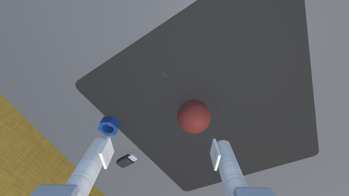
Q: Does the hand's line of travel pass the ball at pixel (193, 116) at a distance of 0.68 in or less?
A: no
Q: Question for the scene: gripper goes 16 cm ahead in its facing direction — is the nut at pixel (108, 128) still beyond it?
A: no
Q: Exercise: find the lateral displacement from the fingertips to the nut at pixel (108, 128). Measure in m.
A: 0.088 m left
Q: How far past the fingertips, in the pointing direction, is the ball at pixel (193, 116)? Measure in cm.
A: 3.5 cm
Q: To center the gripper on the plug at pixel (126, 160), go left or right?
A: left
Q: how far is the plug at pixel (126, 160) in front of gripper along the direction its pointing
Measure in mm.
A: 66 mm
